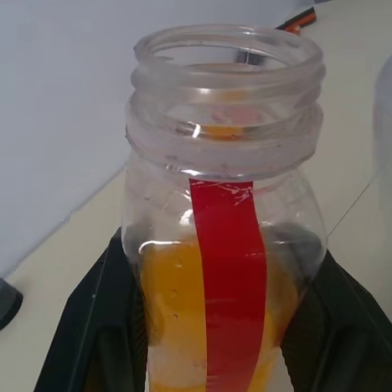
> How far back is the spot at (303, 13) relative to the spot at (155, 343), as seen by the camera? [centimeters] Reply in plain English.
The distance from the camera to the spot at (303, 13) exceeds that to the spot at (155, 343) by 60.7 cm.
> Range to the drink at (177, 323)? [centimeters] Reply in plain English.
Along the camera's viewing axis, the drink at (177, 323) is 6.4 cm out.
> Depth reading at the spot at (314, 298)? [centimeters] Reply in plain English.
The spot at (314, 298) lies at roughly 6.4 cm from the camera.
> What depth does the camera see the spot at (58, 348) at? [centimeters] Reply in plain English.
Seen from the camera, the spot at (58, 348) lies at a depth of 5.5 cm.
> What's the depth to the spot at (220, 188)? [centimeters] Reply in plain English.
The spot at (220, 188) appears at a camera distance of 6.6 cm.
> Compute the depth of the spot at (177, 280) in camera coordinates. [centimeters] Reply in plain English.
Looking through the camera, the spot at (177, 280) is about 6.1 cm away.
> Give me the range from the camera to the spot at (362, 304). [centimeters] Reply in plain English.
From where the picture was taken, the spot at (362, 304) is about 6.5 cm away.
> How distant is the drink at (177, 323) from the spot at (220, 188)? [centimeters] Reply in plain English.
The spot at (220, 188) and the drink at (177, 323) are 2.8 cm apart.
